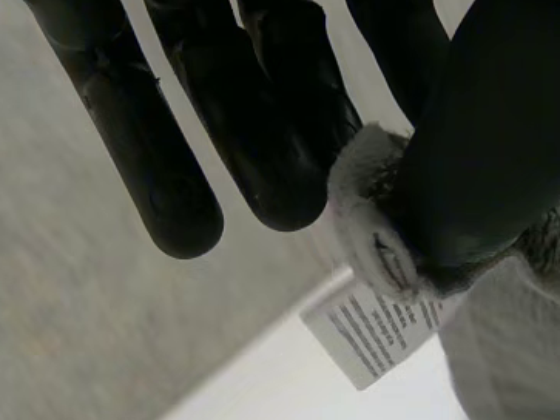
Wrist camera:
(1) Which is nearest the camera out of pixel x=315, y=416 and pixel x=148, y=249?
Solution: pixel x=315, y=416
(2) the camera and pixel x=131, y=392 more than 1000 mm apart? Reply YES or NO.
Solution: NO
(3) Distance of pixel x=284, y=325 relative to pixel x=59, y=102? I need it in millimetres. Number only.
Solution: 340
